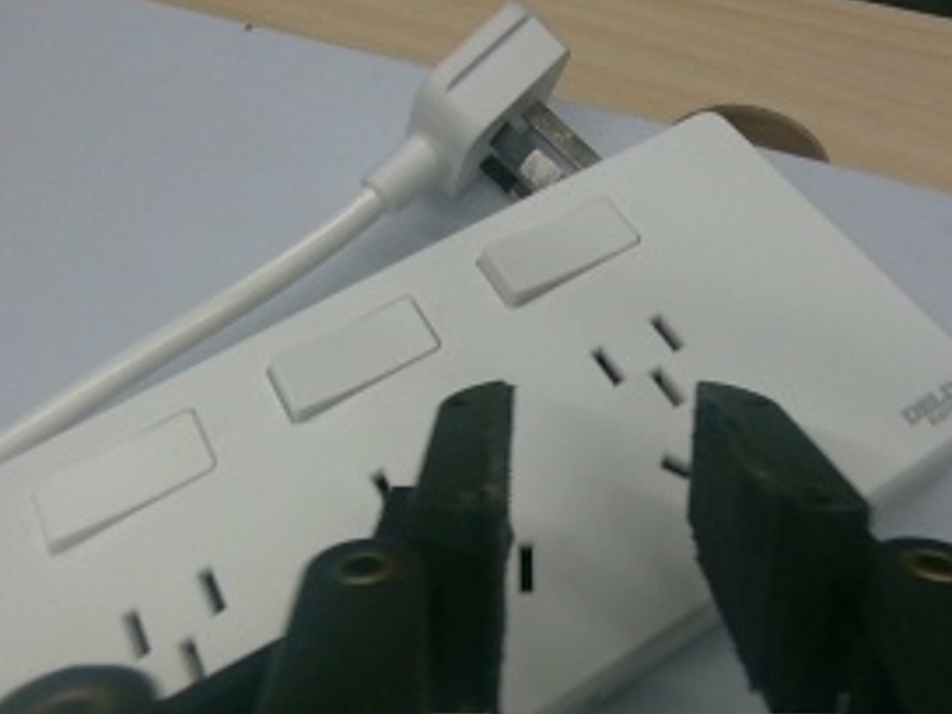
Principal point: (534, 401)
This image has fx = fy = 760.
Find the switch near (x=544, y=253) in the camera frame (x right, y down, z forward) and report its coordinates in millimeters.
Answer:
2, -28, 145
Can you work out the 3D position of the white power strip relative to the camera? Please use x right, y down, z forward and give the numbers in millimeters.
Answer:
25, -24, 142
